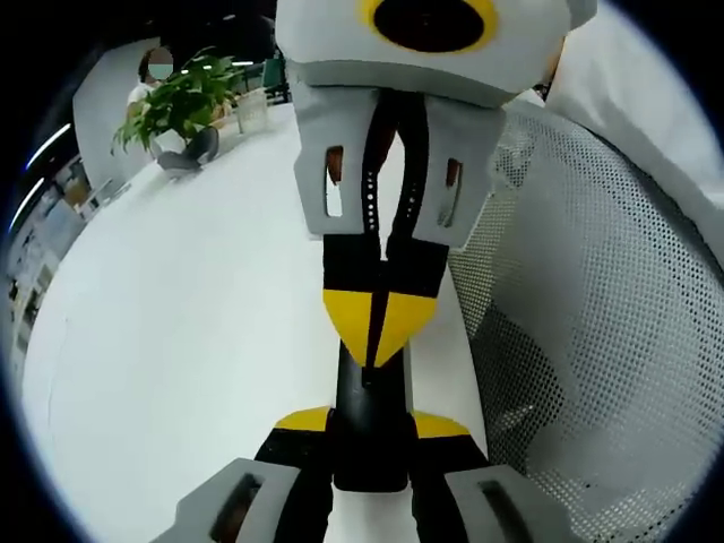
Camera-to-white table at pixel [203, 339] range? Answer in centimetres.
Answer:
15.3 cm.
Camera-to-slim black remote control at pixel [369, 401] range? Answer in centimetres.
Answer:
11.9 cm.
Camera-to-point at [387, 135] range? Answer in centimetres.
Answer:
9.5 cm.
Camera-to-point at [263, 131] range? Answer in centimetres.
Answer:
52.7 cm.
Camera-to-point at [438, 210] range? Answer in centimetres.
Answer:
9.5 cm.
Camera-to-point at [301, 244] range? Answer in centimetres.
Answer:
21.9 cm.
